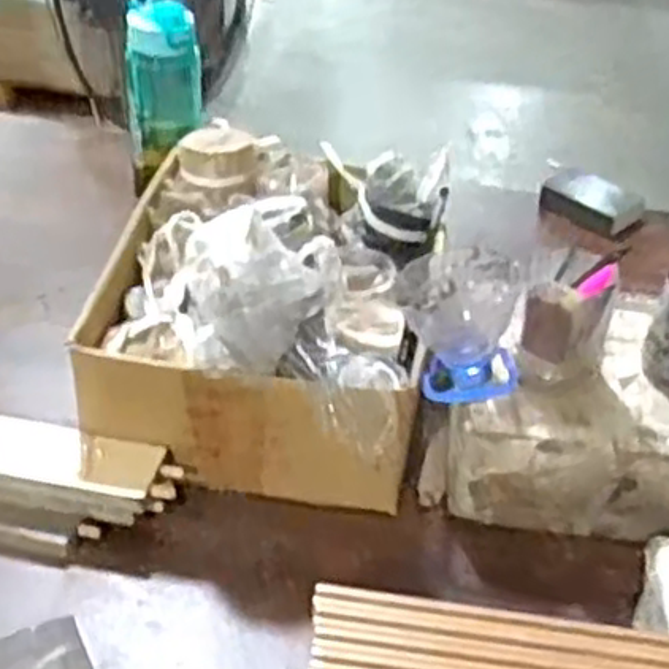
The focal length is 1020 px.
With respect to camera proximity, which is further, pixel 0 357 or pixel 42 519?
pixel 0 357

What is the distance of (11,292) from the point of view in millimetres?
946

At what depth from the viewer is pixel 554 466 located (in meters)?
0.702

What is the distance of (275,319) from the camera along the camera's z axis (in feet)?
2.232

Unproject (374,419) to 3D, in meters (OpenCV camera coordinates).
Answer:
(0.027, 0.057, 0.683)

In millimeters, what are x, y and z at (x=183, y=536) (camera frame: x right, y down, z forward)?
(-109, 145, 729)

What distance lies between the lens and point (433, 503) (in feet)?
2.518

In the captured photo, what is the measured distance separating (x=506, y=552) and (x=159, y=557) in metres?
0.253

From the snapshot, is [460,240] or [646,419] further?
[460,240]

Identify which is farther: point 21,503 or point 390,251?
point 390,251

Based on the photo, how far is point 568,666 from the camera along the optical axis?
1.869 ft

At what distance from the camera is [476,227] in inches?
43.02

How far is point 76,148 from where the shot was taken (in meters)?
1.201

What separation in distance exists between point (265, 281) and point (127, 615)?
0.238 meters

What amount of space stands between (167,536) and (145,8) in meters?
0.538

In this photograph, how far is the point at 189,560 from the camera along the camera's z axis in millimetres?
714

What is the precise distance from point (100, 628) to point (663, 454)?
1.303ft

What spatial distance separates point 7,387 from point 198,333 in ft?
0.656

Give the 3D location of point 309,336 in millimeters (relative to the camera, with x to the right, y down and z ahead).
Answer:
(-16, 2, 687)

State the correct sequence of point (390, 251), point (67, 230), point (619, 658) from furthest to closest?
point (67, 230) → point (390, 251) → point (619, 658)

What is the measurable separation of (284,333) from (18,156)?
608mm

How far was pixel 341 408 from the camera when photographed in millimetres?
679

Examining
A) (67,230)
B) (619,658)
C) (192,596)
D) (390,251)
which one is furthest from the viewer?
(67,230)
